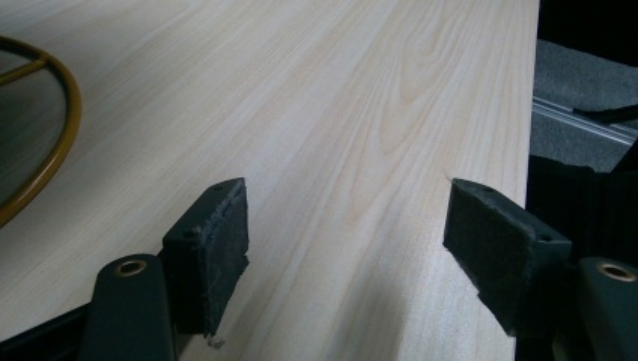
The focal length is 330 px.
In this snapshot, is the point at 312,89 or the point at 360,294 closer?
the point at 360,294

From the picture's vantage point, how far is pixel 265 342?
0.11 metres

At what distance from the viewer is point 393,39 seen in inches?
8.75

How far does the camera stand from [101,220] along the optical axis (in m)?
0.13

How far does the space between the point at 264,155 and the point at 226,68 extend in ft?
0.23

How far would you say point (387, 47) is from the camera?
21.7cm

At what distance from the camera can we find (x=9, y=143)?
14.5cm

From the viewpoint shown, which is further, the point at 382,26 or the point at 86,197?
the point at 382,26

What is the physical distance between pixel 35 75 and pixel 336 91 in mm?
160

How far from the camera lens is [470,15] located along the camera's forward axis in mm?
252

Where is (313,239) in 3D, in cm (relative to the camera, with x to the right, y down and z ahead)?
(-0.2, 2.4, 13.2)

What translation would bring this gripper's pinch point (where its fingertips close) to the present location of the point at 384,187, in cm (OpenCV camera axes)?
(2.0, -0.4, 3.7)

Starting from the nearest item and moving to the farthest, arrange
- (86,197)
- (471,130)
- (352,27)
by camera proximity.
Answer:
1. (86,197)
2. (471,130)
3. (352,27)

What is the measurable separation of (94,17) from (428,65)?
216mm

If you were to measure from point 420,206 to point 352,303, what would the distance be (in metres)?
0.05

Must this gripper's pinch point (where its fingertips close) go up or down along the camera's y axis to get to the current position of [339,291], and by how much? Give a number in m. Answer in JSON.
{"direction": "down", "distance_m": 0.034}

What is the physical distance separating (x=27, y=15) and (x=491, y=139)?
285 mm

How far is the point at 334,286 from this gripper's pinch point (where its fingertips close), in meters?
0.03

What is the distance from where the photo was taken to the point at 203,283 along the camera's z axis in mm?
68

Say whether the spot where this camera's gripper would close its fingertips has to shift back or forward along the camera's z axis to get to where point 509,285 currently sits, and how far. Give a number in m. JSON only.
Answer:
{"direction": "back", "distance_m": 0.041}

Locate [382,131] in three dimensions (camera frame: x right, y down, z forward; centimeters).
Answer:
(3.3, -2.6, 17.1)

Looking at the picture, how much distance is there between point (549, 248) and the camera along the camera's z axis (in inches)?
2.58

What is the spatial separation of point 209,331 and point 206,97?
0.13m

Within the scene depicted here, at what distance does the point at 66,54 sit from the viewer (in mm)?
184

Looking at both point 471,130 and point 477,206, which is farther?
point 471,130

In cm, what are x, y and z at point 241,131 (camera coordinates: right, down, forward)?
(-3.9, -2.4, 16.2)

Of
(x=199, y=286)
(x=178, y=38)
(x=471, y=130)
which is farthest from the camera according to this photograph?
(x=178, y=38)
